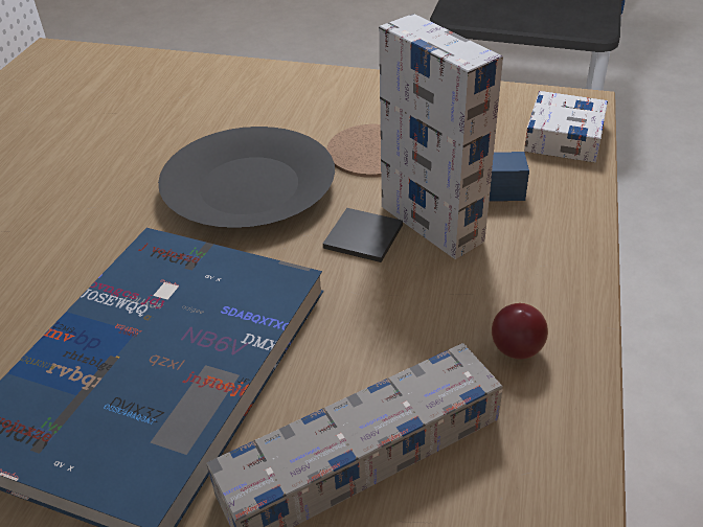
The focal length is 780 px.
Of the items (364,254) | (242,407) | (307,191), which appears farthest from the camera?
(307,191)

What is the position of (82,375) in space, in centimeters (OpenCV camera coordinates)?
(-19.3, 8.1, 57.1)

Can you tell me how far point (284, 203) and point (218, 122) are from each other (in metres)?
0.178

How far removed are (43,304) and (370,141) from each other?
36.1 centimetres

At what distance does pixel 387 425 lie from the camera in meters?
0.508

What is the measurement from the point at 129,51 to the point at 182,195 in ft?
1.149

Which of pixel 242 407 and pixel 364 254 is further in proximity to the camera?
pixel 364 254

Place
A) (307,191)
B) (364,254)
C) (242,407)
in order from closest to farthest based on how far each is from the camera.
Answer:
(242,407)
(364,254)
(307,191)

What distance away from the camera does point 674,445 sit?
1.448 metres

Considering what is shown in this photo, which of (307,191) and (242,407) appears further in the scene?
(307,191)

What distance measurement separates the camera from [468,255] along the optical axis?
27.14 inches

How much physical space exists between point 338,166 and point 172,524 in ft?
1.341

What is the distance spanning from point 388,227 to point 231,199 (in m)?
0.158

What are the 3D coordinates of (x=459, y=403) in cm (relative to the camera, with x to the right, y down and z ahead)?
(7.3, 9.4, 51.9)

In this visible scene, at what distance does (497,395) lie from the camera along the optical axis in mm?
532

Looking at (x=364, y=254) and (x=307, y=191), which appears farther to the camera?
(x=307, y=191)

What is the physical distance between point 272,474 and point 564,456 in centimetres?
20.0

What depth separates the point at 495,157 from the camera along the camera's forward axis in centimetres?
74.1

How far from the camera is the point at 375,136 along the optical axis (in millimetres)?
834

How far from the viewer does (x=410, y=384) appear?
533 mm

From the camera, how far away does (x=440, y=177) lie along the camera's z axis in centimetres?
64.8

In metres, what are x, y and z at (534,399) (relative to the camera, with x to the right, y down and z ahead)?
(0.134, 0.100, 0.566)

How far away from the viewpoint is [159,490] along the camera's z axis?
0.497m
